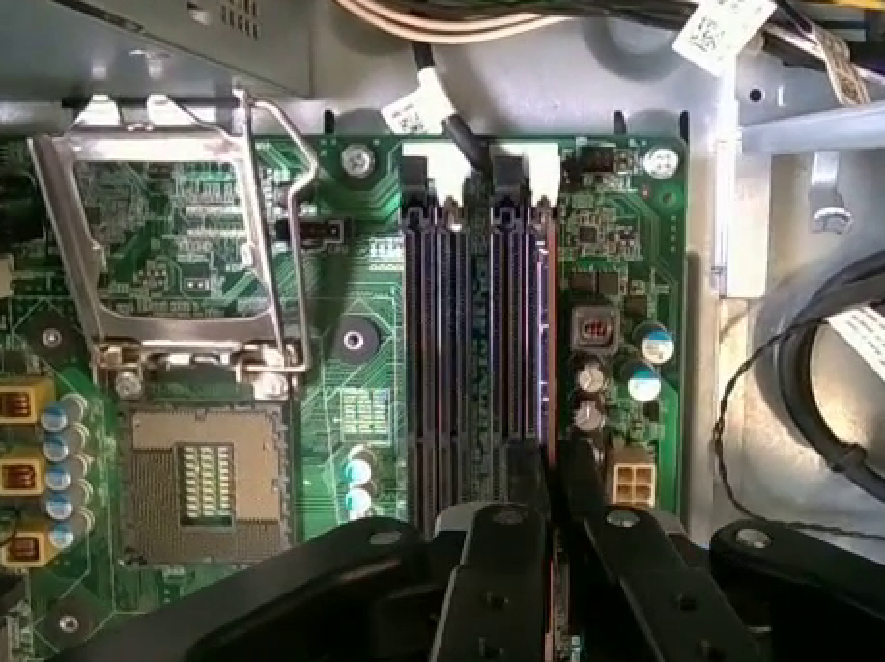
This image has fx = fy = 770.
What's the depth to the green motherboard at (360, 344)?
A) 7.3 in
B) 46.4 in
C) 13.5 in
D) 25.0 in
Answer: A
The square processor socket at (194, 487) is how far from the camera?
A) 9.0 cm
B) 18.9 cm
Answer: B
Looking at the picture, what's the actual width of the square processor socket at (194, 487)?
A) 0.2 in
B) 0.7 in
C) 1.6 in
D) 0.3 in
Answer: C
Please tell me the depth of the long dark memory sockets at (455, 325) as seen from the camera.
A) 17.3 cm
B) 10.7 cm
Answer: A
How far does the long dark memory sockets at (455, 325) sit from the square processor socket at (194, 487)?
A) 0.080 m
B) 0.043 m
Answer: A
